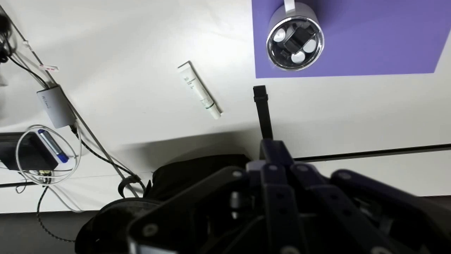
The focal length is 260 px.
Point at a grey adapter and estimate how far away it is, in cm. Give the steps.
Position in the image: (56, 106)
Edge pixels: (48, 89), (67, 125)
Apparent size = sqrt((67 - 48)^2 + (125 - 89)^2) = 41 px
Real size: about 10.0 cm
Depth = focal length * real size / apparent size = 260 * 10.0 / 41 = 63.4 cm
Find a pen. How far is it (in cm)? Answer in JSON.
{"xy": [52, 145], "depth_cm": 76.6}
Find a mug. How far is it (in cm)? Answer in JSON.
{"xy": [295, 44], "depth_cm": 39.4}
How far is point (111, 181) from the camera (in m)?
0.865
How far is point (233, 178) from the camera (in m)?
0.116
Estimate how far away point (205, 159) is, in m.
0.694
